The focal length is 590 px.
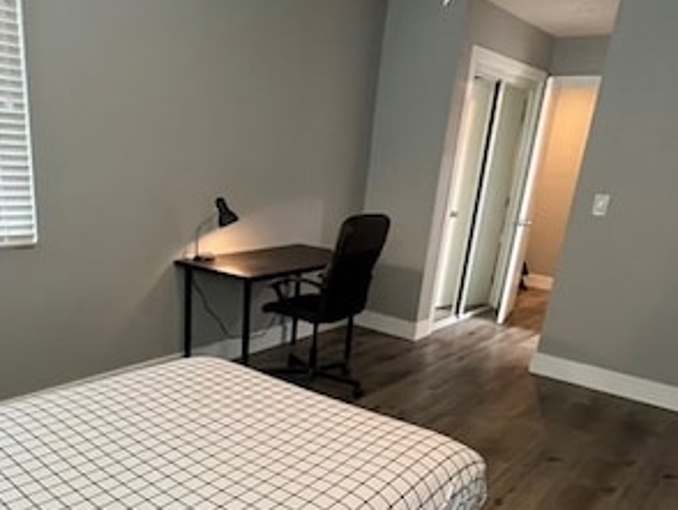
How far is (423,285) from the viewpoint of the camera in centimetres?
461

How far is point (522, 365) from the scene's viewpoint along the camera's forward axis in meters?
4.29

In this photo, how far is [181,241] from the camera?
3.35 m

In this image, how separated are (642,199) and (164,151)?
2760mm

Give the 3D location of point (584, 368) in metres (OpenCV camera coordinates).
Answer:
(1.56, 0.79, 4.04)

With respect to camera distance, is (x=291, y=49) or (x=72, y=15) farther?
(x=291, y=49)

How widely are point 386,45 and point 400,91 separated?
34cm

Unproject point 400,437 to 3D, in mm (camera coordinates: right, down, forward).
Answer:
(173, 553, 1723)

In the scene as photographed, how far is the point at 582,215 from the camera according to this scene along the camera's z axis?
402cm

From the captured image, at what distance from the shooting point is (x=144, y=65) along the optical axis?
3019mm

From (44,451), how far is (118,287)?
1.70 metres

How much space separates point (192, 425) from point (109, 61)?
1.96 meters

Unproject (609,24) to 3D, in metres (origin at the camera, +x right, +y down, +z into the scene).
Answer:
(1.84, -1.54, 4.92)

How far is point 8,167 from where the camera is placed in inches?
99.3

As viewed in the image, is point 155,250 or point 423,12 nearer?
point 155,250

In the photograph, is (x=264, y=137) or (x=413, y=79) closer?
(x=264, y=137)

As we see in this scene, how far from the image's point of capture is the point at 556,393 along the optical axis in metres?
3.86

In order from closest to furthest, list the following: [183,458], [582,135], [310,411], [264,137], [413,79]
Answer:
1. [183,458]
2. [310,411]
3. [264,137]
4. [413,79]
5. [582,135]

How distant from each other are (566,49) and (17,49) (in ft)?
14.2

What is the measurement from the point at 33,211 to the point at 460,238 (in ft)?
11.2

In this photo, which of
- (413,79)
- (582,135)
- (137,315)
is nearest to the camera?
(137,315)

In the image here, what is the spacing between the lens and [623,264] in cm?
391

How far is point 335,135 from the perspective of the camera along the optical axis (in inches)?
174
